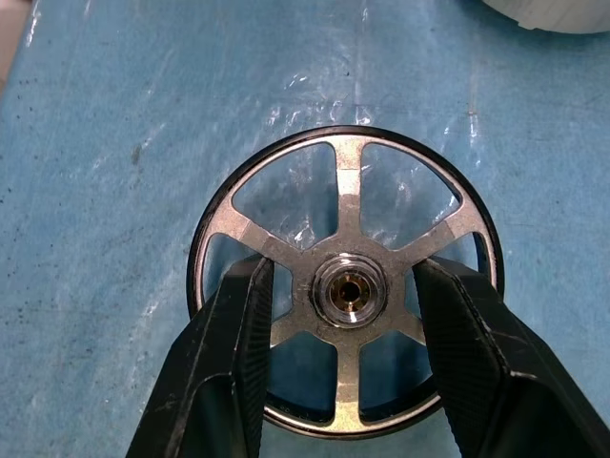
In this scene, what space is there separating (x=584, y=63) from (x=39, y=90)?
0.654ft

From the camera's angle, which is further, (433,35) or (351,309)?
(433,35)

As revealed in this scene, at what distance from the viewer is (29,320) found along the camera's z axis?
0.111 m

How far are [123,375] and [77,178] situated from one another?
65mm

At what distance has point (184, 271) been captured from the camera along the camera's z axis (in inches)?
4.55

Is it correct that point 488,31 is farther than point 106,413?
Yes

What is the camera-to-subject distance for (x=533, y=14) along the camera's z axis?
0.136 meters

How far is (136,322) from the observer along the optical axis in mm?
112

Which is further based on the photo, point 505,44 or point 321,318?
point 505,44

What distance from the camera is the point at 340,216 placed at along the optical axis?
0.311 feet

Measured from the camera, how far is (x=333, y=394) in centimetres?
9.7

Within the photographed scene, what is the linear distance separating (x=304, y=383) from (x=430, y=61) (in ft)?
0.393

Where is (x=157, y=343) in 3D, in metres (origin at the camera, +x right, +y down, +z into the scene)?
(-0.042, 0.033, 0.111)

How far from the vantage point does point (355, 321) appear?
92mm

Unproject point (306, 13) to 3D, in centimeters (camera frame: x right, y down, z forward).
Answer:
(0.2, -8.3, 14.2)

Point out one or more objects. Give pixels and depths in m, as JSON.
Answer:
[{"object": "spoked rotor", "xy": [350, 196], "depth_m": 0.095}]

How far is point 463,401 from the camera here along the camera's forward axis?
0.234 ft

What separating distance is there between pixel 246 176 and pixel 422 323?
60 millimetres
